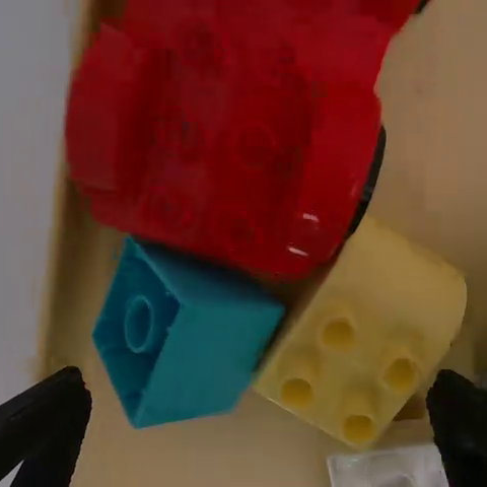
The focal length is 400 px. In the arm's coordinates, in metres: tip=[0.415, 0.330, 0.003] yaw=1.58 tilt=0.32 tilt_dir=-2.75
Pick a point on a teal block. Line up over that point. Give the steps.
Teal block: pixel (191, 336)
Going straight down, the gripper lands at: (258, 386)
Gap right in the image ≈ -0.013 m
Gap up in the image ≈ 0.017 m
Image right, in the arm's axes = (cos(yaw), sin(yaw)) = (cos(1.58), sin(1.58)) = (-0.009, 1.000)
Image up, in the arm's axes = (-sin(yaw), cos(yaw)) = (-1.000, -0.009)
Move = gap right × image right + gap up × image up = -0.013 × (-0.009, 1.000) + 0.017 × (-1.000, -0.009) = (-0.017, -0.013) m
Goal = tip + move = (0.415, 0.330) + (-0.017, -0.013) = (0.398, 0.317) m
Distance to move = √((-0.017)² + (-0.013)²) = 0.021 m
Already lined up (within 0.02 m)? 0.021 ≥ 0.02, so no
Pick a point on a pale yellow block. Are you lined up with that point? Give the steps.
Pale yellow block: pixel (369, 336)
Going straight down, the gripper lands at: (258, 386)
Gap right in the image ≈ 0.026 m
Gap up in the image ≈ 0.015 m
Image right, in the arm's axes = (cos(yaw), sin(yaw)) = (cos(1.58), sin(1.58)) = (-0.009, 1.000)
Image up, in the arm's axes = (-sin(yaw), cos(yaw)) = (-1.000, -0.009)
Move = gap right × image right + gap up × image up = 0.026 × (-0.009, 1.000) + 0.015 × (-1.000, -0.009) = (-0.015, 0.026) m
Goal = tip + move = (0.415, 0.330) + (-0.015, 0.026) = (0.400, 0.356) m
Distance to move = √((-0.015)² + 0.026²) = 0.030 m
Lined up (within 0.02 m)? 0.030 ≥ 0.02, so no
